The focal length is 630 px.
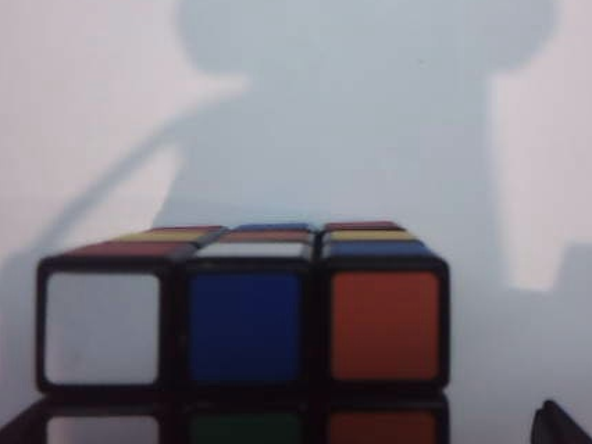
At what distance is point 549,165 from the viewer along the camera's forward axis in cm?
13.9

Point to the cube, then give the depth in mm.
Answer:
[246, 361], 87 mm

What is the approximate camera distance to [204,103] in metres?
0.143

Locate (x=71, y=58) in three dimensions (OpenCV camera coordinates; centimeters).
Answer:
(-4.9, -3.6, 14.3)

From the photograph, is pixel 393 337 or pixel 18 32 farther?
pixel 18 32

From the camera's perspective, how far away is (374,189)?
0.466 ft

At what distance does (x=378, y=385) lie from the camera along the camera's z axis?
8.7cm

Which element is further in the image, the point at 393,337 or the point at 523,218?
the point at 523,218

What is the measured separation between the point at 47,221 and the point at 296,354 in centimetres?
8.3

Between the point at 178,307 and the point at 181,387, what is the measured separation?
1.1 cm

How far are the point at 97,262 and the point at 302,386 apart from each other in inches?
1.25

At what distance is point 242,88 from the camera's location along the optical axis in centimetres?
14.2

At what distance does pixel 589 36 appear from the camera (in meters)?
0.136

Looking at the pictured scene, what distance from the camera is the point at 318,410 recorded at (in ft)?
0.285

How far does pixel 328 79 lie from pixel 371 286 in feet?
0.224

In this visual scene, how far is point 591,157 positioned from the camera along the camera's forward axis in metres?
0.138

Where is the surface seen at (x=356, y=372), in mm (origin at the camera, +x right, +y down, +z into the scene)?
(8, 20, 87)
